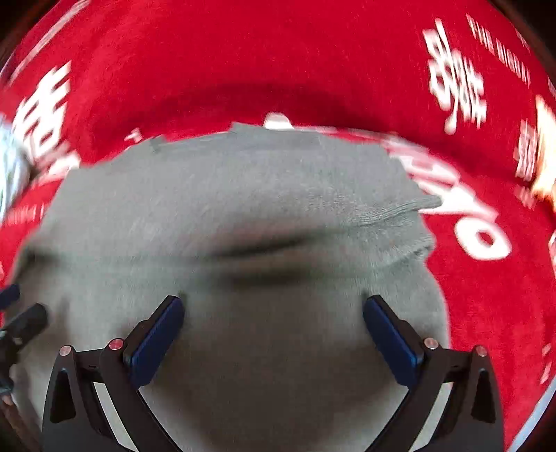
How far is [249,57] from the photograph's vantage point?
0.669 ft

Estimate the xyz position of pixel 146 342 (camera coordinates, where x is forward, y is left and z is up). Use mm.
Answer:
(64, 52, -46)

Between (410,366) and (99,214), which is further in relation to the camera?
(99,214)

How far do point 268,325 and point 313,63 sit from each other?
280mm

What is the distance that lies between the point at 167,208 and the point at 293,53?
9.08 inches

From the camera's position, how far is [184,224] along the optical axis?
0.14 meters

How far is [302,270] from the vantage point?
0.12 m

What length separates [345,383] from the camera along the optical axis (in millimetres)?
82

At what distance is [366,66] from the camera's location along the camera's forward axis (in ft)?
0.67

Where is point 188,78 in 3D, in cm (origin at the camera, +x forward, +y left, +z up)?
(21.7, 11.7, 19.9)

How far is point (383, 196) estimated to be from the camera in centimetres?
15.0

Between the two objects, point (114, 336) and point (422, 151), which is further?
point (422, 151)

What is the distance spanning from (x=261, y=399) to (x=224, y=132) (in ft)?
1.04

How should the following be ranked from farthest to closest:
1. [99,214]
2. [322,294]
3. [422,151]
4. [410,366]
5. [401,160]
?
[422,151] > [401,160] > [99,214] > [322,294] > [410,366]

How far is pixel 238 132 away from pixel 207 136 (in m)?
0.05

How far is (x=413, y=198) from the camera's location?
145 mm

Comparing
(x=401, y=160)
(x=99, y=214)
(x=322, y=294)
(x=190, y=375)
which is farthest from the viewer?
(x=401, y=160)

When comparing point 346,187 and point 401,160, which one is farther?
point 401,160

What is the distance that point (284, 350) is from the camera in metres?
0.09

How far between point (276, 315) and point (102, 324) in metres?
0.12

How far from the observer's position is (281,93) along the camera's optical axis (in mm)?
242

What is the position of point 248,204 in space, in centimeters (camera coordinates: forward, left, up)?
(15.6, 2.2, 1.6)

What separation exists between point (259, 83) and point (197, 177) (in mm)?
153
